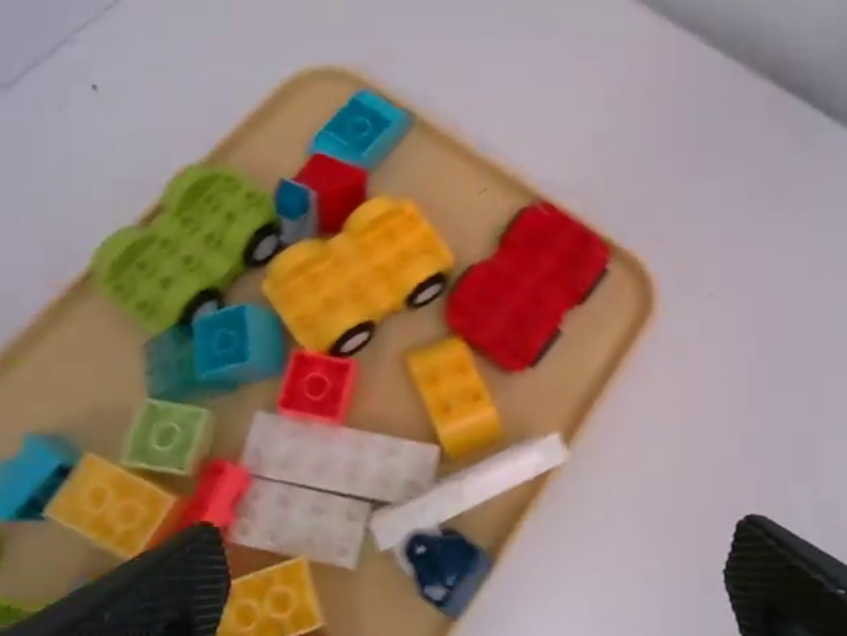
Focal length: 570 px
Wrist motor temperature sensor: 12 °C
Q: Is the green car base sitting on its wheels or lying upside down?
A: Upright, on its wheels
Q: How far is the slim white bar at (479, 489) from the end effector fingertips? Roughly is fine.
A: The slim white bar at (479, 489) is located 17 cm from the end effector's fingertips.
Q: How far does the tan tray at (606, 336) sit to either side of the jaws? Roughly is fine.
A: I need to move sideways to line up with the tan tray at (606, 336), and the move is 7 cm to the right.
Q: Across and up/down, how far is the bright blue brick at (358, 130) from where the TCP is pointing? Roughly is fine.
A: To line the gripper up with the bright blue brick at (358, 130), it should move 7 cm to the left and 4 cm up.
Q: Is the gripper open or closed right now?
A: The gripper is open, with its two fingers wide apart.
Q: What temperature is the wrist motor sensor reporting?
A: The wrist motor sensor reports 12 °C.
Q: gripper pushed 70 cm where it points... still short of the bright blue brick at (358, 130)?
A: no
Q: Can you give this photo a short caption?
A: Colourful toy bricks and car bases on a tray
